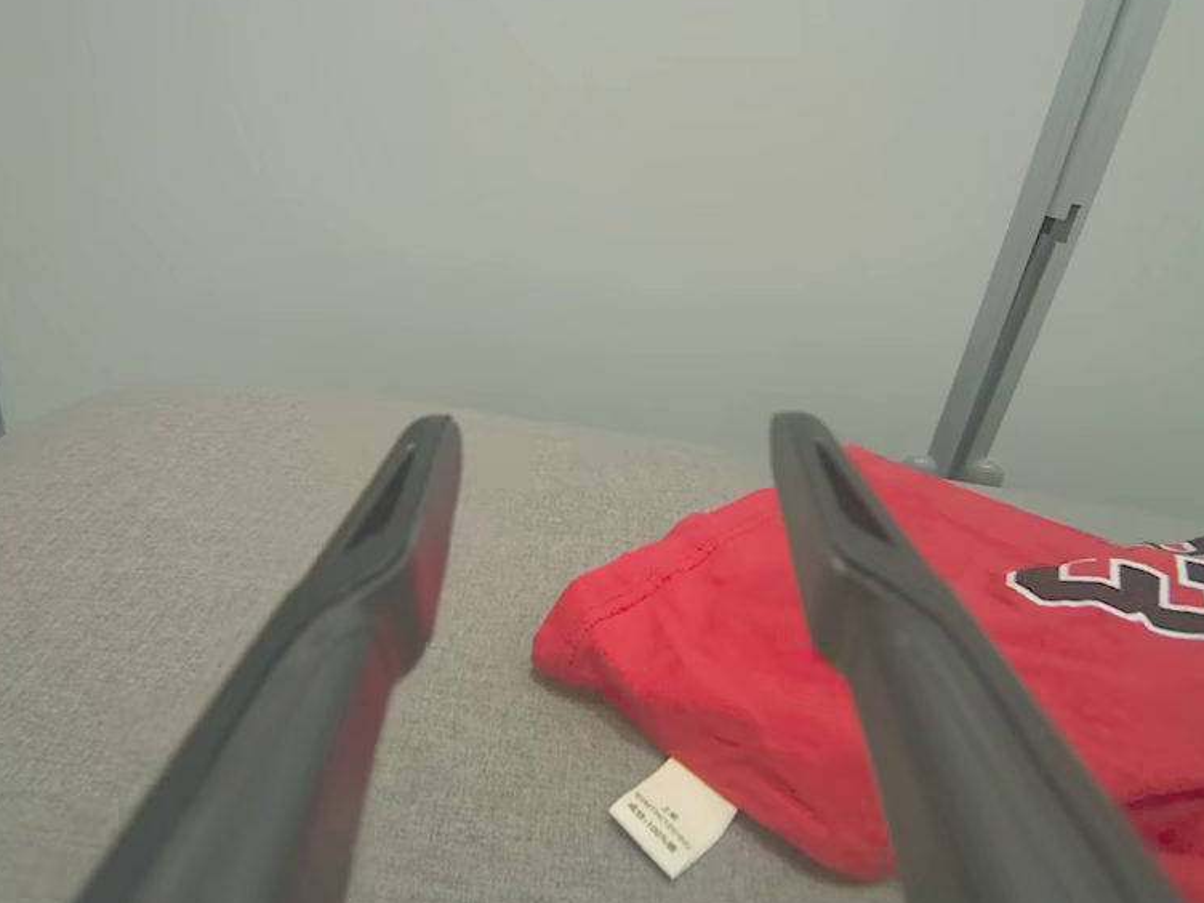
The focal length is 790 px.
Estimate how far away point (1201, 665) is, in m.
0.249
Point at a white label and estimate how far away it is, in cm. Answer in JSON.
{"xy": [676, 817], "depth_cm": 23.3}
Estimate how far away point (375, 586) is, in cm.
7.4
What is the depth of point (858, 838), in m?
0.220
